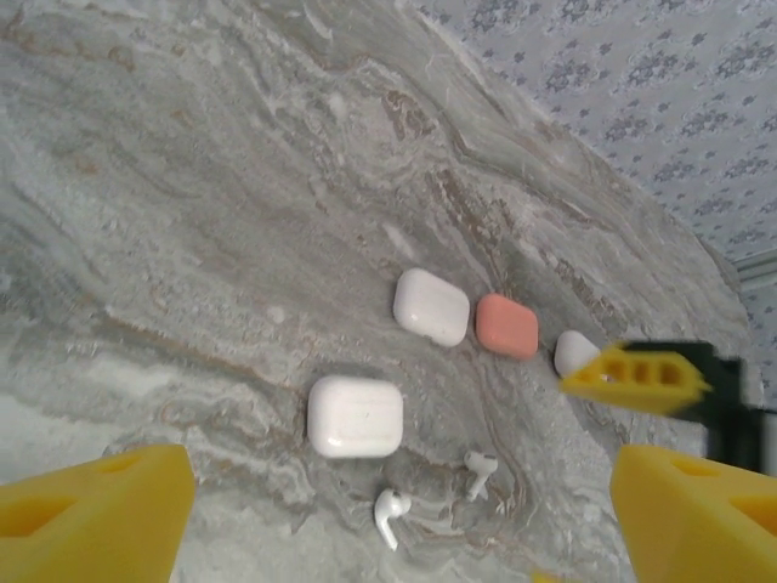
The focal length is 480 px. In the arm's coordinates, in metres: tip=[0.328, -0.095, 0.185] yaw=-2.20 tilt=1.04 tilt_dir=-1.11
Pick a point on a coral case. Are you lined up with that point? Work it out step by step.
Coral case: pixel (508, 327)
Spot straight below the gripper: (163, 484)
Error right in the image ≈ 0.217 m
Error up in the image ≈ 0.115 m
Image right, in the arm's axes = (cos(yaw), sin(yaw)) = (cos(-2.20), sin(-2.20)) = (-0.589, -0.808)
Image up, in the arm's axes = (-sin(yaw), cos(yaw)) = (0.808, -0.589)
Move = error right * image right + error up * image up = 0.217 * (-0.589, -0.808) + 0.115 * (0.808, -0.589) = (-0.035, -0.243) m
Goal = tip + move = (0.328, -0.095) + (-0.035, -0.243) = (0.293, -0.338) m
Distance to move = sqrt((-0.035)^2 + (-0.243)^2) = 0.246 m
Lined up (within 0.02 m)? 0.246 >= 0.02, so no
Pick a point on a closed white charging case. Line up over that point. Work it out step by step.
Closed white charging case: pixel (353, 415)
Spot straight below the gripper: (163, 484)
Error right in the image ≈ 0.087 m
Error up in the image ≈ 0.037 m
Image right, in the arm's axes = (cos(yaw), sin(yaw)) = (cos(-2.20), sin(-2.20)) = (-0.589, -0.808)
Image up, in the arm's axes = (-sin(yaw), cos(yaw)) = (0.808, -0.589)
Move = error right * image right + error up * image up = 0.087 * (-0.589, -0.808) + 0.037 * (0.808, -0.589) = (-0.021, -0.092) m
Goal = tip + move = (0.328, -0.095) + (-0.021, -0.092) = (0.307, -0.187) m
Distance to move = sqrt((-0.021)^2 + (-0.092)^2) = 0.094 m
Lined up to begin with (within 0.02 m)? 0.094 >= 0.02, so no
